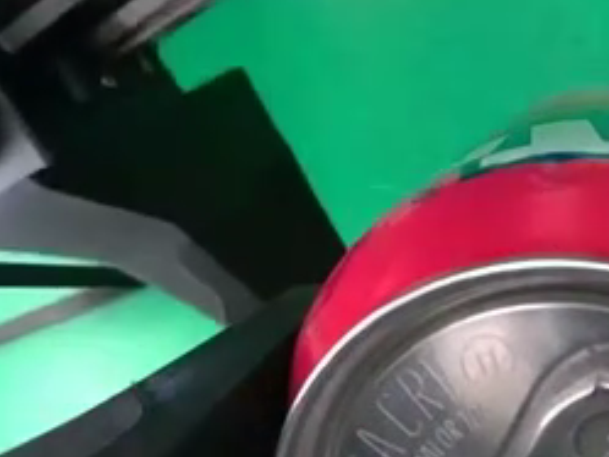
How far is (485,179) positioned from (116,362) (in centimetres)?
39.6

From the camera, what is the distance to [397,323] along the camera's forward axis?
0.071 meters

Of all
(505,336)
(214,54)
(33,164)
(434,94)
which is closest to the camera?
(505,336)

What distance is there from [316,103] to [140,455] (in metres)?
0.333

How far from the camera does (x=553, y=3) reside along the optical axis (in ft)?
1.041

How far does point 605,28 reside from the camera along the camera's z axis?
0.992 ft

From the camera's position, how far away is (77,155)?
13.0 centimetres

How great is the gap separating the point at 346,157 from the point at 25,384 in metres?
0.237

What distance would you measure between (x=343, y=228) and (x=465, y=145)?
71 mm

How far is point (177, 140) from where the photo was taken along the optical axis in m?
0.144

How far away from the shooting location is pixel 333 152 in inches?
15.02

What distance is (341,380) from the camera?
2.93 inches

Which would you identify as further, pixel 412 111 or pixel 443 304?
pixel 412 111

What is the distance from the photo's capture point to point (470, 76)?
1.112 ft

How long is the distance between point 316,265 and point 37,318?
371mm

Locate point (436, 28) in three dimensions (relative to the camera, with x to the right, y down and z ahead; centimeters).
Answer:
(5.9, -9.1, 35.2)

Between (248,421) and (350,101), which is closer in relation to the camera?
(248,421)

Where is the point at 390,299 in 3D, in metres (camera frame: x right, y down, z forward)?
(0.008, 0.006, 0.072)

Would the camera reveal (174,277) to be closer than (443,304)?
No

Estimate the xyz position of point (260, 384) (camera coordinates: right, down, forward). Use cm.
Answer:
(-0.4, 1.6, 8.4)

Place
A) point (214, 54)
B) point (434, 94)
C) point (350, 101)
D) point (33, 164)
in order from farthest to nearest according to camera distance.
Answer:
point (214, 54) → point (350, 101) → point (434, 94) → point (33, 164)

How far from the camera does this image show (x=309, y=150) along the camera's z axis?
0.391m
